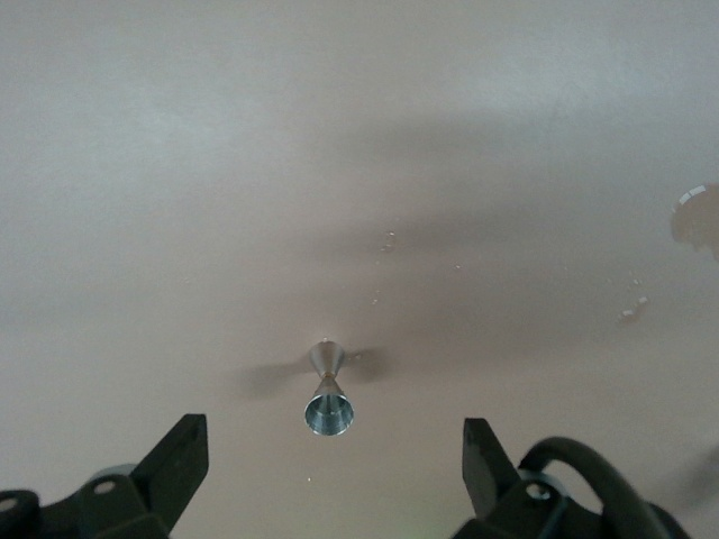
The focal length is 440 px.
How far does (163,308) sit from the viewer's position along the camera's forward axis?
1.592ft

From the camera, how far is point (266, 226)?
470 millimetres

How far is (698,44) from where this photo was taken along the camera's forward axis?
461 mm

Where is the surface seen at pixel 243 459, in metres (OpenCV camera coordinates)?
(-0.154, 0.239, 0.557)

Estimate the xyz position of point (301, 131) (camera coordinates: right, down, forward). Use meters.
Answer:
(-0.063, -0.145, 0.444)

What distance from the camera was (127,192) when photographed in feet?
1.46

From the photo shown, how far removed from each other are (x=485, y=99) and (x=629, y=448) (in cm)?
53.2

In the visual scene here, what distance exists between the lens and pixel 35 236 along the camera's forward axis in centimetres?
44.7

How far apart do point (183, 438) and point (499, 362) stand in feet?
1.58

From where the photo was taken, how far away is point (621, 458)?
0.63m

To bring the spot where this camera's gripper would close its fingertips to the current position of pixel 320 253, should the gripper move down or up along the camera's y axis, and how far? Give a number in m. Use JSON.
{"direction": "up", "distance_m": 0.085}

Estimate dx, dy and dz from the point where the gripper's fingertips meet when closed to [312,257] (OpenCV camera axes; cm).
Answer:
(-4.5, -8.1, 32.2)

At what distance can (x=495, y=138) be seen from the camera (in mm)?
468

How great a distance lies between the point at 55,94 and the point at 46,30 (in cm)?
5.4

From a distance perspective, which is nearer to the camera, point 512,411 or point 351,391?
point 351,391

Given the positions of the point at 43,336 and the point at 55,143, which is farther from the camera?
the point at 43,336

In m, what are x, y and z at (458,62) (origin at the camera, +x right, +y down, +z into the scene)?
(0.098, -0.216, 0.440)

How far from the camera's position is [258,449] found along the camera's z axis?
555 mm

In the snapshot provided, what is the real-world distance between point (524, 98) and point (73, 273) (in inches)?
20.29

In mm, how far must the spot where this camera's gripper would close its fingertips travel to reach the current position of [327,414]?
281

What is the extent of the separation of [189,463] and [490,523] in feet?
0.32

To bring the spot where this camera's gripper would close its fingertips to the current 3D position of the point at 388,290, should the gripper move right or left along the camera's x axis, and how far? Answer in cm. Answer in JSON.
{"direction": "right", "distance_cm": 4.0}

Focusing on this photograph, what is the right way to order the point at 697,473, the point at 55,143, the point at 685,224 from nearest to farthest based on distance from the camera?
the point at 55,143, the point at 685,224, the point at 697,473

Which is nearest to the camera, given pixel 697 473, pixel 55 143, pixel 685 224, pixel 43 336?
pixel 55 143

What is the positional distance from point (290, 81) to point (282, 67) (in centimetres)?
1.4

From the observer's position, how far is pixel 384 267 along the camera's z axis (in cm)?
49.9

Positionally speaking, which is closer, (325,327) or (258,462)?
(325,327)
